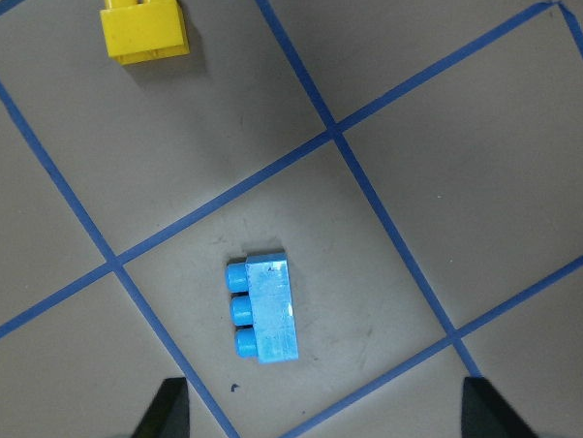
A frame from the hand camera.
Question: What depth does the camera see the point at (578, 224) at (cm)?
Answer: ~42.9 centimeters.

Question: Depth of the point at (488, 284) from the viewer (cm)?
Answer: ~43.0 centimeters.

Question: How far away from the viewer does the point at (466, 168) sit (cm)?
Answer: ~41.3 centimeters.

